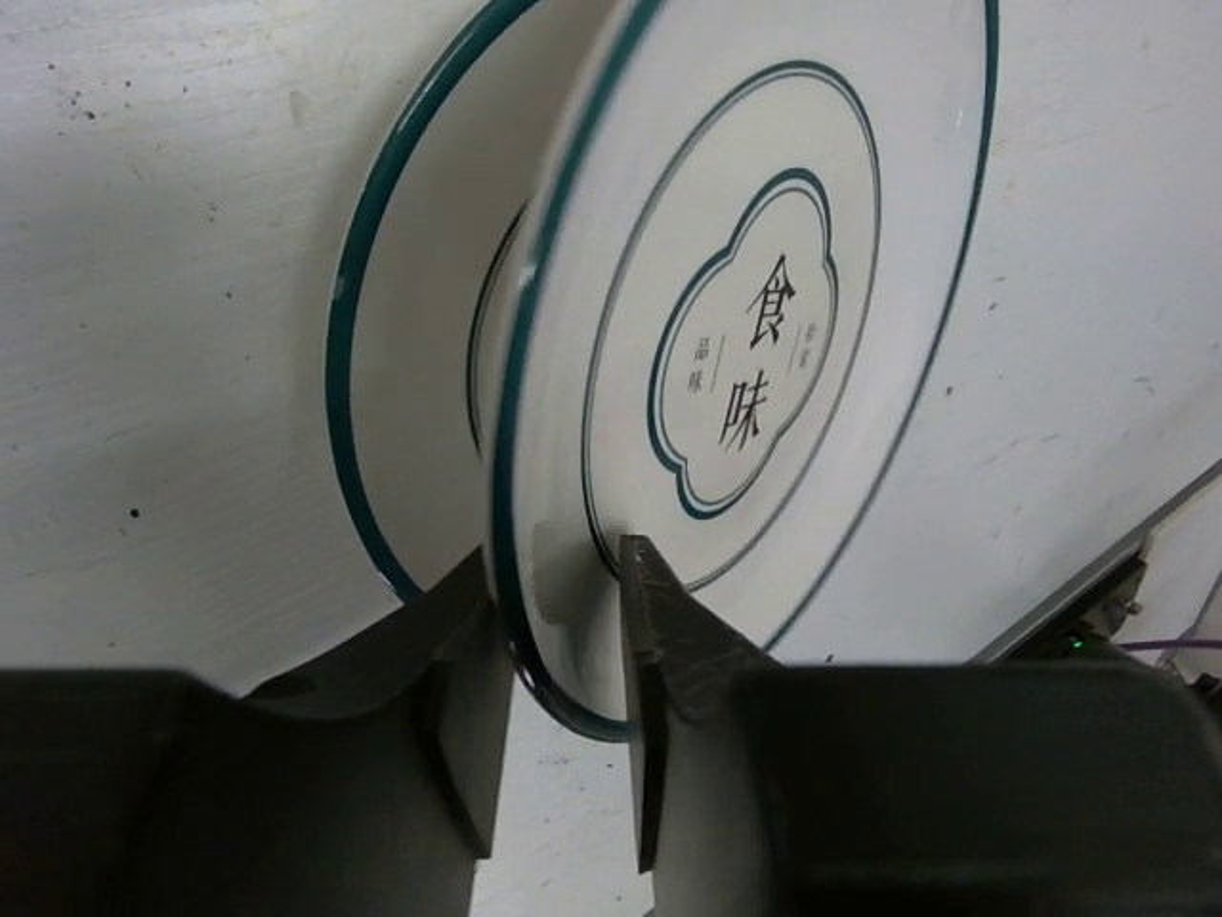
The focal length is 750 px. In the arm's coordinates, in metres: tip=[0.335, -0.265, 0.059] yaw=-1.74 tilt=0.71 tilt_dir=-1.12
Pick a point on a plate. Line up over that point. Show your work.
Plate: at (447, 190)
Where the gripper would land: (569, 550)
Offset right in the image ≈ -0.002 m
Offset up in the image ≈ 0.065 m
Image right, in the arm's axes = (cos(yaw), sin(yaw)) = (cos(-1.74), sin(-1.74)) = (-0.168, -0.986)
Image up, in the arm's axes = (-sin(yaw), cos(yaw)) = (0.986, -0.168)
Move = offset right × image right + offset up × image up = -0.002 × (-0.168, -0.986) + 0.065 × (0.986, -0.168) = (0.064, -0.009) m
Goal = tip + move = (0.335, -0.265) + (0.064, -0.009) = (0.399, -0.274) m
Length of the move = √(0.064² + (-0.009)²) = 0.065 m
Lined up already (within 0.02 m)? 0.065 ≥ 0.02, so no
